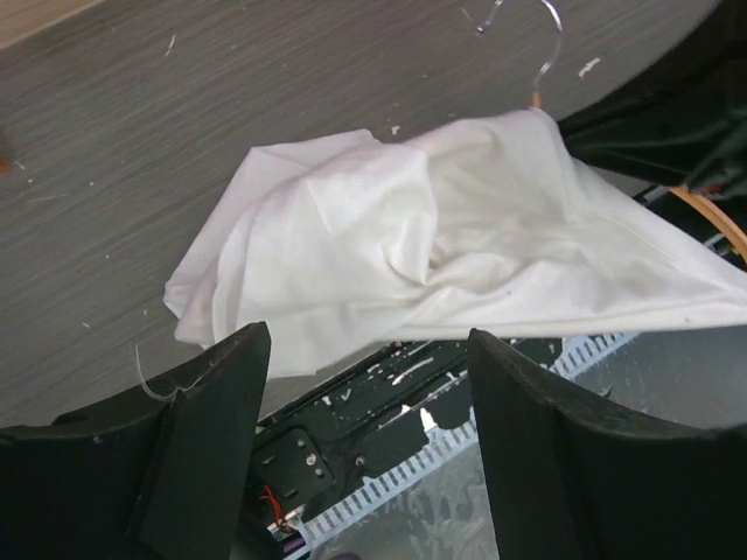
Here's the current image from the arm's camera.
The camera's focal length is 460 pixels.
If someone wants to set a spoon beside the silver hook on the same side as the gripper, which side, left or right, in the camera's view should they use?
left
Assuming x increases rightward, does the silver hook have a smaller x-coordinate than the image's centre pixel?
no
